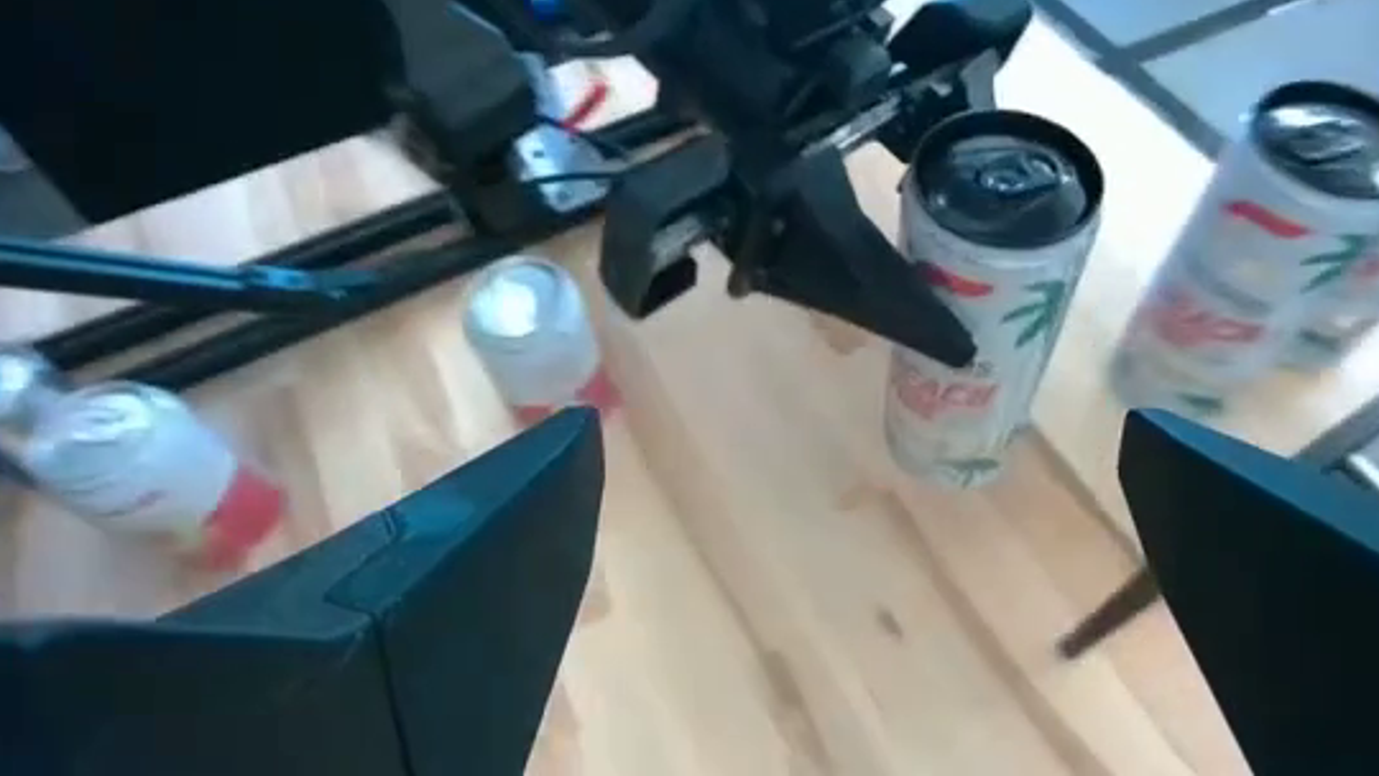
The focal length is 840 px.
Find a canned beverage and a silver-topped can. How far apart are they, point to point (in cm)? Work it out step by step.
Canned beverage: pixel (1306, 192), depth: about 27.5 cm
Silver-topped can: pixel (131, 460), depth: about 40.4 cm
Gap across the image: about 50.8 cm
Depth gap = 40.4 - 27.5 = 12.9 cm
Straight-line distance = sqrt(gap across the image^2 + depth gap^2) = sqrt(50.8^2 + 12.9^2) = 52.4 cm
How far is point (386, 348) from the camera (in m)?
0.58
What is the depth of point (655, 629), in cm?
47.3
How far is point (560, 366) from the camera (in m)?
0.47
